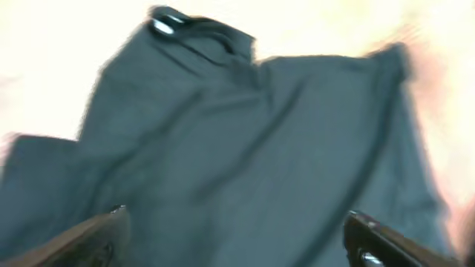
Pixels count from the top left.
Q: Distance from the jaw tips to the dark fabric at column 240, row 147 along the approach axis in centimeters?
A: 20.3 centimeters
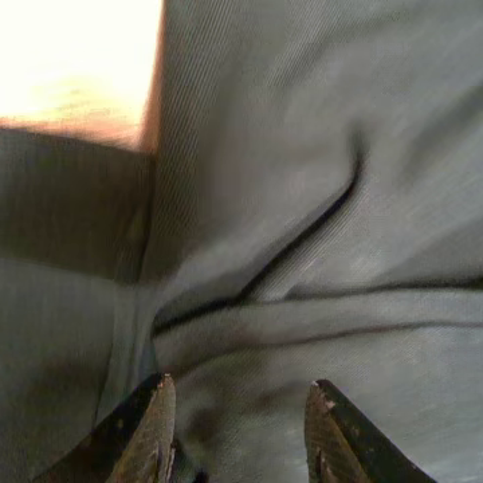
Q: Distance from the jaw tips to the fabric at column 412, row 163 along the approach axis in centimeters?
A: 8.2 centimeters
